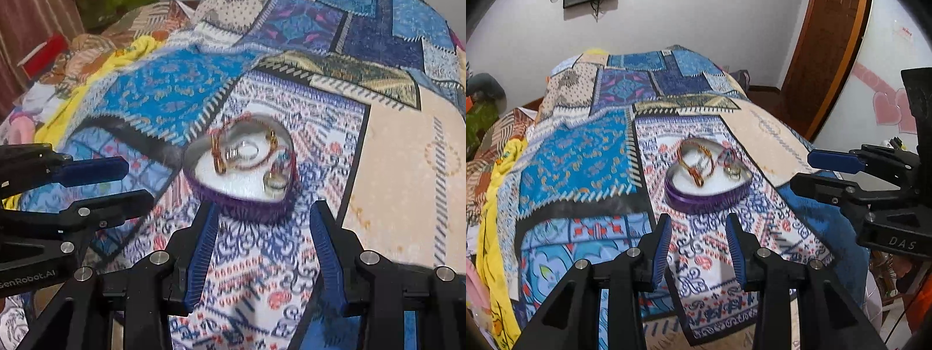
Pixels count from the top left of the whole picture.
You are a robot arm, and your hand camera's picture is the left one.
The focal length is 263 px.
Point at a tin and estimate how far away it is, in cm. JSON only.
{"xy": [241, 202], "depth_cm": 19.4}
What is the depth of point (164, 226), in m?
0.21
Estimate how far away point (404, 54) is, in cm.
51.9
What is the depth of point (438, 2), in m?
1.05
